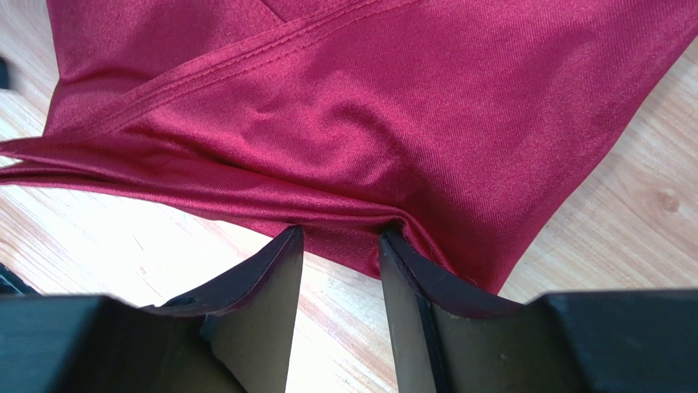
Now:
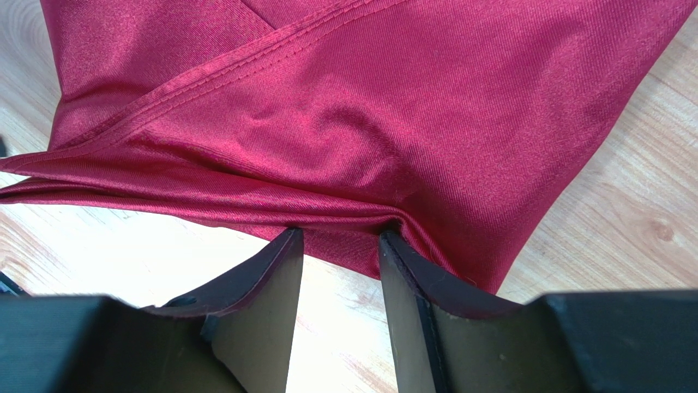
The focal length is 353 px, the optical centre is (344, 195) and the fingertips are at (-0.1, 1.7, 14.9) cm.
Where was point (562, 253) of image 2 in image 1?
[566, 226]
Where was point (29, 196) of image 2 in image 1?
[24, 178]
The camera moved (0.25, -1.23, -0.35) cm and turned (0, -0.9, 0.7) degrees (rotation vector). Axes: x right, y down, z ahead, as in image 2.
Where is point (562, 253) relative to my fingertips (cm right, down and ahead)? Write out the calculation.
In image 1: (566, 226)
Lens distortion: small
Corrected for the turn = (566, 226) rotated by (0, 0.9, -0.7) degrees = (574, 224)
Parallax in y = 224 - 253 = -29 px
Pixels from centre = 224 - 195 = 29 px
Depth = (focal length * move down - pixels from centre * move ahead) / parallax = (353 * (-1.23) - 29 * (-0.35)) / (-29) = (-434.19 - (-10.15)) / (-29) = -424.04 / (-29) = 14.6 cm
Right of the camera = (x - centre x) * depth / focal length = (562 - 344) * 14.6 / 353 = 9.0 cm
Down from the camera = (y - centre y) * depth / focal length = (253 - 195) * 14.6 / 353 = 2.4 cm
From the fingertips = (right, down, depth) - fingertips = (9.0, 2.4, 14.6) - (-0.1, 1.7, 14.9) = (9.1, 0.7, -0.3) cm
If I closed now, would that point be between the fingertips? no
